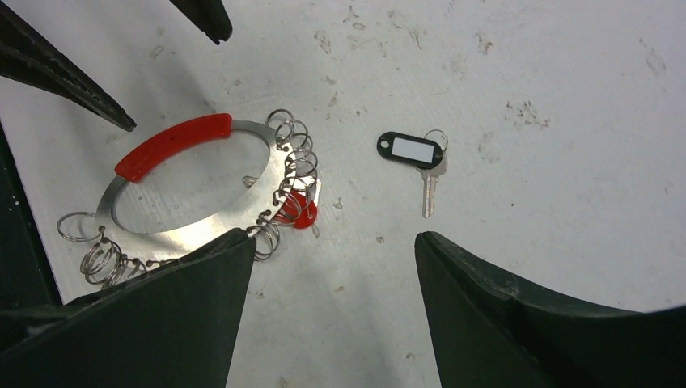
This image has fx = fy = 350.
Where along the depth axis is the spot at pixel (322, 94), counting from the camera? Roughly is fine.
26 cm
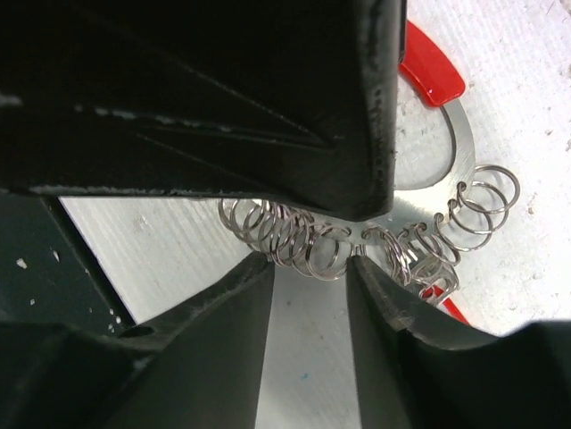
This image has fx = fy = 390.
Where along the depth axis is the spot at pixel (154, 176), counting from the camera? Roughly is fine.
7 cm
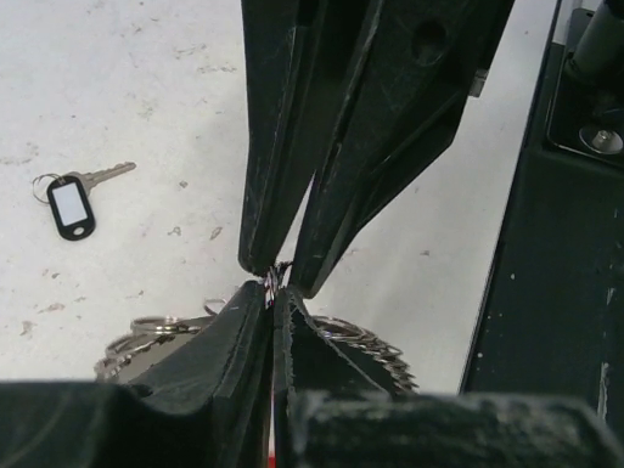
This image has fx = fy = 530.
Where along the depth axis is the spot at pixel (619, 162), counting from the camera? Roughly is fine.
37 cm
